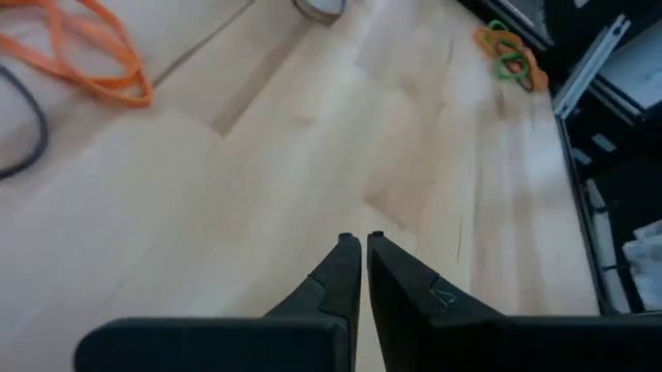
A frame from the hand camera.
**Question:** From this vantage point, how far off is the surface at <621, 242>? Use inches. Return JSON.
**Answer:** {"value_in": 82.1}

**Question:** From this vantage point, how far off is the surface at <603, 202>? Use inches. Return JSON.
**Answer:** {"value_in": 96.6}

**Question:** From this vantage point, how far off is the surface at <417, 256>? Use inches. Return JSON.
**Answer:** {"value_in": 8.1}

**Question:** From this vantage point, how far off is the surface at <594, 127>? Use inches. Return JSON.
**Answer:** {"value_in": 22.0}

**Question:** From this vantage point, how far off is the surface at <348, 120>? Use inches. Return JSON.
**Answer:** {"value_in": 9.3}

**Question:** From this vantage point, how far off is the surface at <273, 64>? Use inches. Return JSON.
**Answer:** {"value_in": 9.0}

